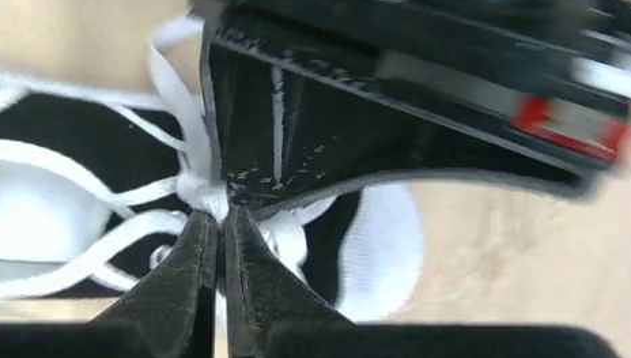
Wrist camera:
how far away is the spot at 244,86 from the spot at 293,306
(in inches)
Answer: It comes to 3.7 inches.
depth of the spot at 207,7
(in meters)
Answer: It's 0.133 meters away.
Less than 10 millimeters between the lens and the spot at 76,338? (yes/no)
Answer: no
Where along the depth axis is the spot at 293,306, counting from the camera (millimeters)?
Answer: About 86 millimeters from the camera.
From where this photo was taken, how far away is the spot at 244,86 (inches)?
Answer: Estimated at 6.6 inches.
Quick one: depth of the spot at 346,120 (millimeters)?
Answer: 164 millimeters.
